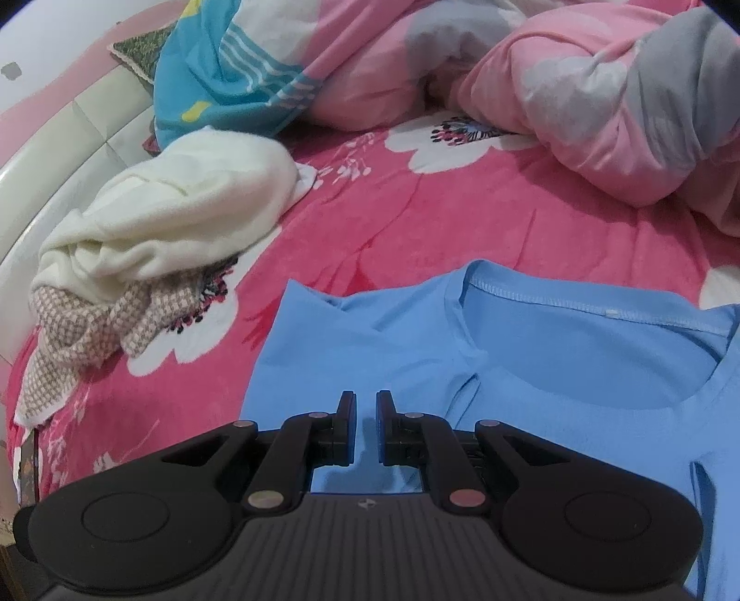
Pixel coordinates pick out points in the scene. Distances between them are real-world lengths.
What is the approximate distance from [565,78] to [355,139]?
326 millimetres

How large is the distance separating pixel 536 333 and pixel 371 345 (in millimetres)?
109

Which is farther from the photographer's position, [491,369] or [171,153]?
[171,153]

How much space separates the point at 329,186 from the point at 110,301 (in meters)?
0.307

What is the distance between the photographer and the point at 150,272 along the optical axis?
0.326 m

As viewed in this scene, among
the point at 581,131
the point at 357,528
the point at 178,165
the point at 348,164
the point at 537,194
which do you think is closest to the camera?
the point at 357,528

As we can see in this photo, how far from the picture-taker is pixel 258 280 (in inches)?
13.26

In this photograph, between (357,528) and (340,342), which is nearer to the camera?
(357,528)

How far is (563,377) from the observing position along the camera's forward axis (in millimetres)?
178

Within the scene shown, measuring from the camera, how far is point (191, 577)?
0.036m

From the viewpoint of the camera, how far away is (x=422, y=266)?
0.269 metres

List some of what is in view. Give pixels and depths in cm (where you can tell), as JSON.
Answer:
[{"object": "cream sweater", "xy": [185, 208], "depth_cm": 31.1}, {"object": "pale padded headboard", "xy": [55, 153]}, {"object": "shirt", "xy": [555, 352], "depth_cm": 18.8}, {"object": "pink checked garment", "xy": [83, 333], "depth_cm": 32.2}]

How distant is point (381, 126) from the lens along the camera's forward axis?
0.446 meters

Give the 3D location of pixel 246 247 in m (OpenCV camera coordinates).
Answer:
(-0.138, -0.081, 0.377)

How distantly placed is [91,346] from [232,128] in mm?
357

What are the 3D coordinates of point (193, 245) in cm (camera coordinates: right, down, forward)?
(-18.9, -8.0, 34.1)

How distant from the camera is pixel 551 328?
0.196 meters

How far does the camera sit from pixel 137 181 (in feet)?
1.167
